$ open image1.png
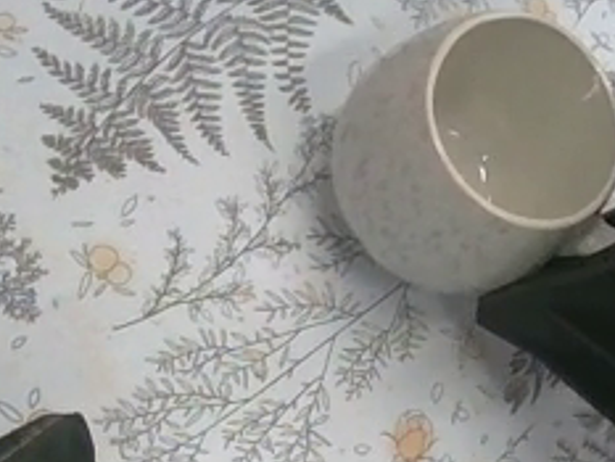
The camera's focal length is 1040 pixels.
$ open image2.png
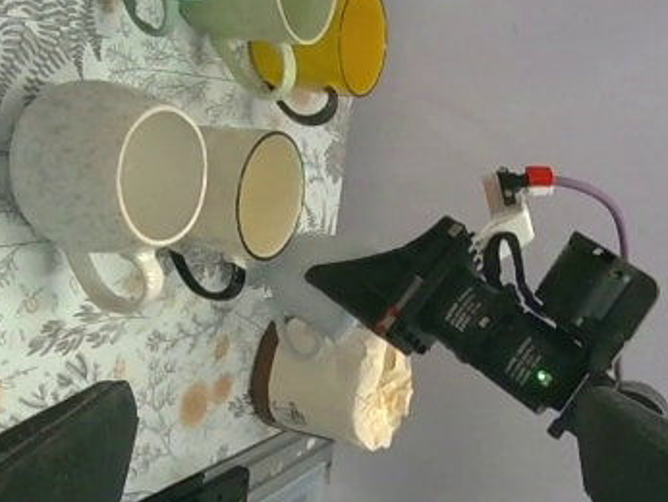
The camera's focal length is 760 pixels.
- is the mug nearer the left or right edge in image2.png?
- Left.
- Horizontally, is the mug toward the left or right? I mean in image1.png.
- Right.
